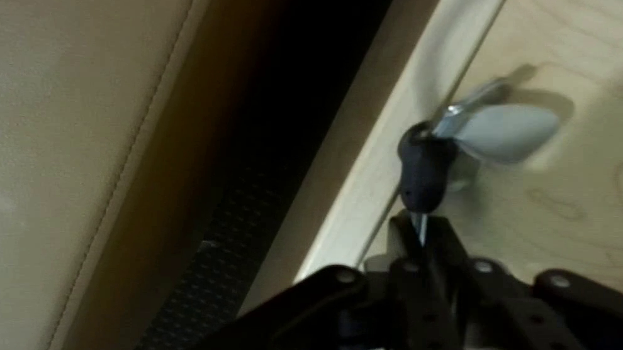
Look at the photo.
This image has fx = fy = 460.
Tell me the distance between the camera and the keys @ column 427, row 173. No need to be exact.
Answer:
Around 0.15 metres
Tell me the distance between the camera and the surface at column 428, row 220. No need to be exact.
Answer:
Around 0.16 metres
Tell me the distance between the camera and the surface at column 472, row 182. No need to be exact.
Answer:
Around 0.16 metres
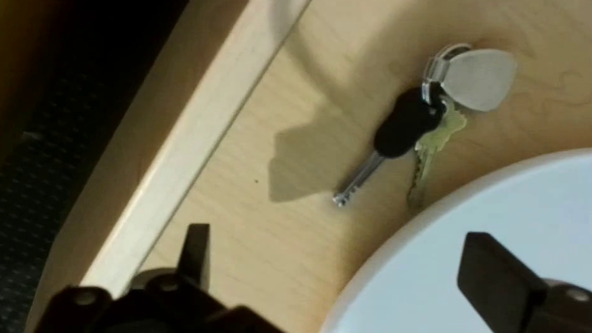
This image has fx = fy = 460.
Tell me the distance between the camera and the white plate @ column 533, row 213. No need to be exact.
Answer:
Around 0.23 metres
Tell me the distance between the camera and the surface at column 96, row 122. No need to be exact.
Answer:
Around 0.89 metres
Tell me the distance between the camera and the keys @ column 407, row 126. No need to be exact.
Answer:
Around 0.20 metres
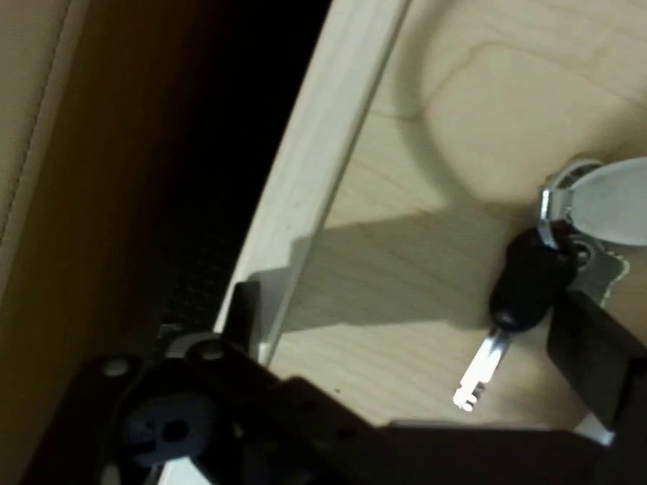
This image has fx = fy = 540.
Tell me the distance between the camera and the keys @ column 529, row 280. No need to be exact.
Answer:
Around 0.15 metres
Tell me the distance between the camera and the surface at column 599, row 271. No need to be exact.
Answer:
Around 0.16 metres
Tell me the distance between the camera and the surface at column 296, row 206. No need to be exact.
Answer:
Around 0.15 metres
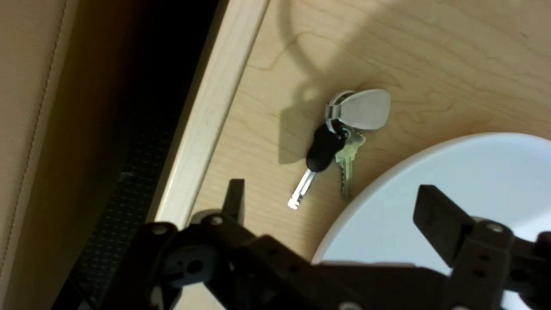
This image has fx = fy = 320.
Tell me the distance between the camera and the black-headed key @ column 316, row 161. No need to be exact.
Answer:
Around 0.20 metres
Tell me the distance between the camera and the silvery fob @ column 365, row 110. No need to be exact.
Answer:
Around 0.19 metres
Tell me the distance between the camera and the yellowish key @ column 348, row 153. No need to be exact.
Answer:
Around 0.20 metres
